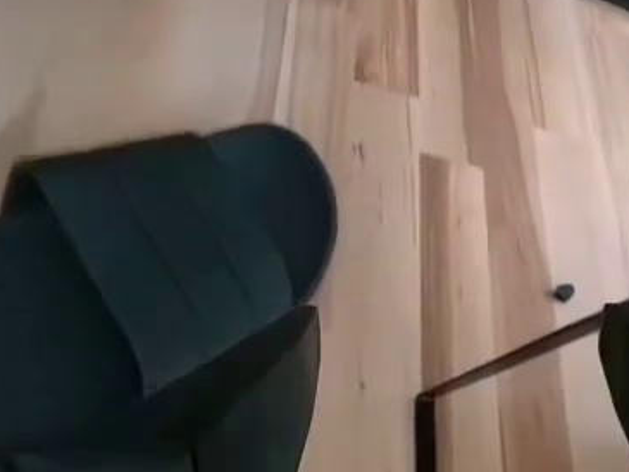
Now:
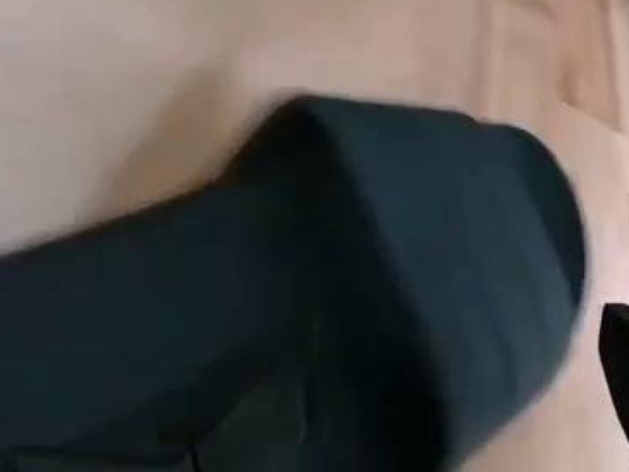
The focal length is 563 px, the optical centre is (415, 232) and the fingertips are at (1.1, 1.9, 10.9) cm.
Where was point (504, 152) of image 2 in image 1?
[233, 159]
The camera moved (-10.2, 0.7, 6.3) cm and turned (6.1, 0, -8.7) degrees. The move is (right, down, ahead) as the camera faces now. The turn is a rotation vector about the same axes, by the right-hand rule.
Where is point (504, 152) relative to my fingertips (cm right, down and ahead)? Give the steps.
Same point in image 1: (233, 159)
Lens distortion: small
Without the rotation = (233, 159) rotated by (-6.1, 0, 8.7) degrees = (243, 193)
Parallax in x = 243 - 504 = -261 px
Pixels from centre = 243 - 415 = -172 px
Depth = (focal length * move right - pixels from centre * move ahead) / parallax = (563 * (-10.2) - (-172) * 6.3) / (-261) = (-5742.6 - (-1083.6)) / (-261) = -4659 / (-261) = 17.9 cm
Right of the camera = (x - centre x) * depth / focal length = (504 - 415) * 17.9 / 563 = 2.8 cm
Down from the camera = (y - centre y) * depth / focal length = (152 - 232) * 17.9 / 563 = -2.5 cm
Offset = (right, down, depth) - fingertips = (2.8, -2.5, 17.9) - (1.1, 1.9, 10.9) = (1.7, -4.4, 7.0) cm
Is that point where the fingertips would close? no
